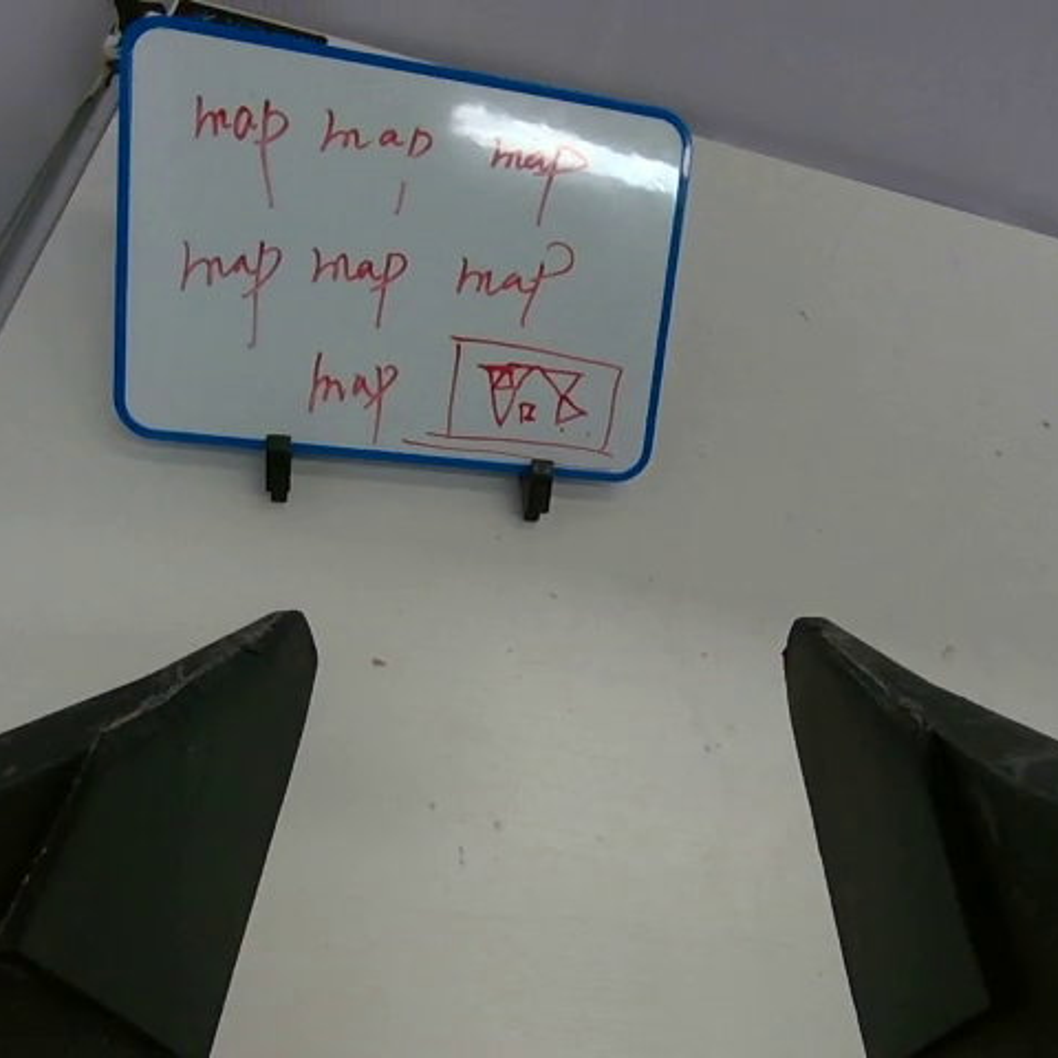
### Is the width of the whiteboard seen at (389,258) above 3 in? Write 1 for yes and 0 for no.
1

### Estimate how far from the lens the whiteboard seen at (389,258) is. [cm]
46.7 cm

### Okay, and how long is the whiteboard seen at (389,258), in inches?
11.6 in

